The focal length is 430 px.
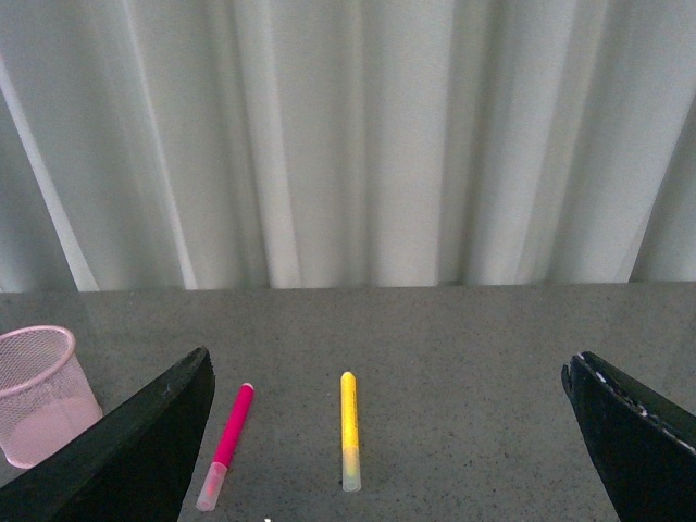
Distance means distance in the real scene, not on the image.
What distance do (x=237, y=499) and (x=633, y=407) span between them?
0.358 m

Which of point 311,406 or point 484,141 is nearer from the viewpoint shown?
point 311,406

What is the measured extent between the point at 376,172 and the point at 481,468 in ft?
1.232

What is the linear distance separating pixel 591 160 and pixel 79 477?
25.97 inches

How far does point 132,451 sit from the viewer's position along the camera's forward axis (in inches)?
2.73

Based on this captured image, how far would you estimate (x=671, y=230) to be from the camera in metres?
0.612

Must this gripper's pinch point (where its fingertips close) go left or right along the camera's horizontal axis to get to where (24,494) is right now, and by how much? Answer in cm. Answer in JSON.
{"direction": "left", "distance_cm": 5.2}

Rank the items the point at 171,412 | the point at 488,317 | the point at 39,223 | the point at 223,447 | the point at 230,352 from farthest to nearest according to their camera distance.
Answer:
the point at 39,223, the point at 488,317, the point at 230,352, the point at 223,447, the point at 171,412

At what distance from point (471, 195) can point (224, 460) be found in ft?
1.530

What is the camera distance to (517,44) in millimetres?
492

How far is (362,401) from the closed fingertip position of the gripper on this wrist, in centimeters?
36.7

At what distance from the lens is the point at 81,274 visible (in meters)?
0.635

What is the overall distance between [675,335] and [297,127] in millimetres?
532

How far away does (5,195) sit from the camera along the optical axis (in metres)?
0.602

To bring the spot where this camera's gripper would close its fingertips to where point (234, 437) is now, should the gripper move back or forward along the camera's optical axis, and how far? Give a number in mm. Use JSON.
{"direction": "forward", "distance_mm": 300}

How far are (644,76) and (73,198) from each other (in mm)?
726

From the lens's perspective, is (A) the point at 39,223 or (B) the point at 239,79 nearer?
(B) the point at 239,79

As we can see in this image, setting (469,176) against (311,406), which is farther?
(469,176)

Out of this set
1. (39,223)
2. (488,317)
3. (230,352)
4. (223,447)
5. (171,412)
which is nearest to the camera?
(171,412)

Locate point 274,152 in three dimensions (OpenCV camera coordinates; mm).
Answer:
(-92, -141, 538)

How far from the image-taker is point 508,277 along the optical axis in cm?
64.3

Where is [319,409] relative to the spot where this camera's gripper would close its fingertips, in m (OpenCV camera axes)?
(-0.038, 0.123, 0.340)

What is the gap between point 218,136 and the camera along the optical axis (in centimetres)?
56.5

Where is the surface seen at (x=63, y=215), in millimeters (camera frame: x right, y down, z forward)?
(-381, -67, 574)

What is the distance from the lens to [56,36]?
1.606 feet

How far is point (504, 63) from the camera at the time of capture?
20.25 inches

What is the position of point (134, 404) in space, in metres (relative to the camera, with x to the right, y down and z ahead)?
(-0.039, 0.025, 0.078)
